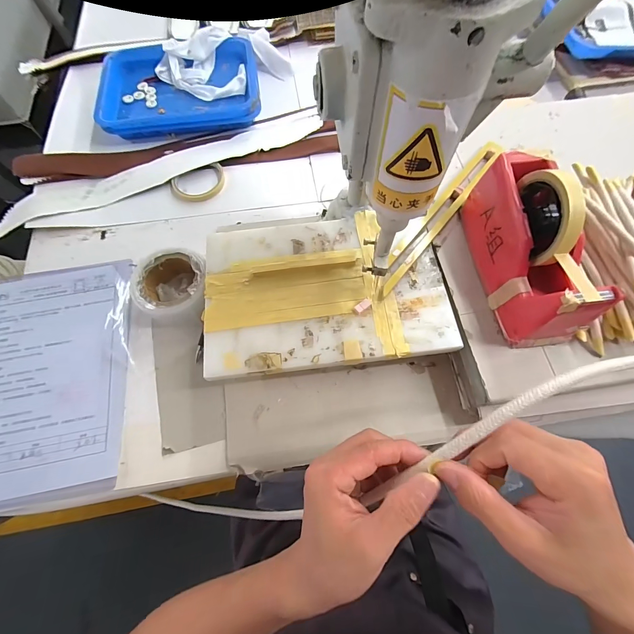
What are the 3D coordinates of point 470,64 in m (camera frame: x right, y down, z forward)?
(0.077, -0.126, 0.158)

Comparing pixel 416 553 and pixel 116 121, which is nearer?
pixel 416 553

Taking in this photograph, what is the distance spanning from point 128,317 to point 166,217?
0.177 m

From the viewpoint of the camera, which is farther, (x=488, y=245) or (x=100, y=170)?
(x=100, y=170)

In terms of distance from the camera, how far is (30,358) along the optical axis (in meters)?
0.422

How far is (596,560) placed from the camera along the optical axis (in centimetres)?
18.6

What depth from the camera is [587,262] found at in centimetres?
37.0

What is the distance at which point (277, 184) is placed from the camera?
1.765 ft

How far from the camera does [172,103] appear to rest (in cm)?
58.1

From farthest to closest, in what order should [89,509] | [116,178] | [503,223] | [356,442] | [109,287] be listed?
[89,509] > [116,178] > [109,287] > [503,223] > [356,442]

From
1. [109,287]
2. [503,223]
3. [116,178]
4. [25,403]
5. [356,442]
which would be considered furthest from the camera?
[116,178]

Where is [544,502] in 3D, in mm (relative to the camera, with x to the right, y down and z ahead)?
(141, 115, 195)

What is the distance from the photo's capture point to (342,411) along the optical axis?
1.320ft

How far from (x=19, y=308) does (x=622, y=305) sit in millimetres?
755

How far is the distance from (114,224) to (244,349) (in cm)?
33.7

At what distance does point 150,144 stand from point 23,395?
0.449 metres

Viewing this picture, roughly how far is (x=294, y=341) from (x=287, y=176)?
1.050ft

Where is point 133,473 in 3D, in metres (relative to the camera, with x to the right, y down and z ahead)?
(-0.215, 0.183, 0.370)

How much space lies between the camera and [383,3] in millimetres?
147

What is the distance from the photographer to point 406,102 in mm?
182

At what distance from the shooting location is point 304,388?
40.7cm

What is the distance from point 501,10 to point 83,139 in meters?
0.690

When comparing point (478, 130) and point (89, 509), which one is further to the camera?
point (89, 509)
